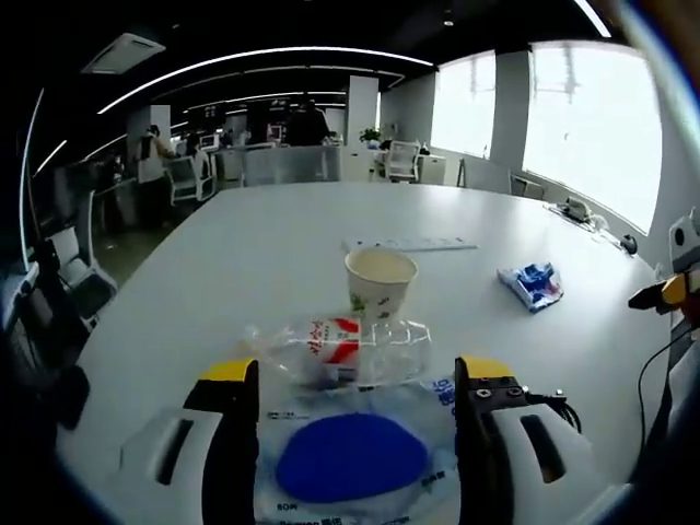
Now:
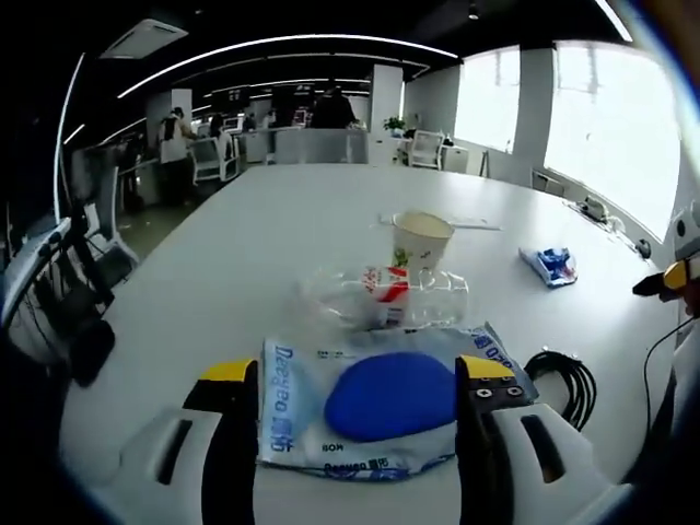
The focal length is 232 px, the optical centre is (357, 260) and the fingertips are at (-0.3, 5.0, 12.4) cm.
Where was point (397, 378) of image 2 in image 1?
[352, 442]
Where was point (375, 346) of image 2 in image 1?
[328, 406]
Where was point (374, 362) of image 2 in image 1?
[327, 424]
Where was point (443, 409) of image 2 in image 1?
[401, 473]
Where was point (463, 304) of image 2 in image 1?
[426, 354]
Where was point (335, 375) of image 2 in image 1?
[286, 437]
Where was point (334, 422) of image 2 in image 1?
[285, 485]
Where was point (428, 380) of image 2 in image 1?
[385, 444]
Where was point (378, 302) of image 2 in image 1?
[326, 363]
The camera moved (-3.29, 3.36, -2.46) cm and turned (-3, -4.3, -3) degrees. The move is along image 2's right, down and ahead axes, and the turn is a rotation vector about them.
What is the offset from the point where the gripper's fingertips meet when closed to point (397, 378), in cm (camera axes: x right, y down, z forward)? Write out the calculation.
Same point in image 1: (352, 442)
Lens distortion: too large to triangulate
Depth by eye ≈ 16.1 cm
Right of the camera ≈ 3.1 cm
Down from the camera ≈ 9.2 cm
Offset = (right, down, depth) - fingertips = (3.1, 9.2, 16.1) - (-0.3, 5.0, 12.4) = (3.4, 4.2, 3.7) cm
Is that point where the fingertips would close? no
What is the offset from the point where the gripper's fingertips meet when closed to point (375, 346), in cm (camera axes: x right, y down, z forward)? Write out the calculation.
Same point in image 1: (328, 406)
Lens distortion: too large to triangulate
Depth by eye ≈ 19.2 cm
Right of the camera ≈ 1.6 cm
Down from the camera ≈ 7.5 cm
Offset = (right, down, depth) - fingertips = (1.6, 7.5, 19.2) - (-0.3, 5.0, 12.4) = (1.9, 2.5, 6.8) cm
Is that point where the fingertips would close? no
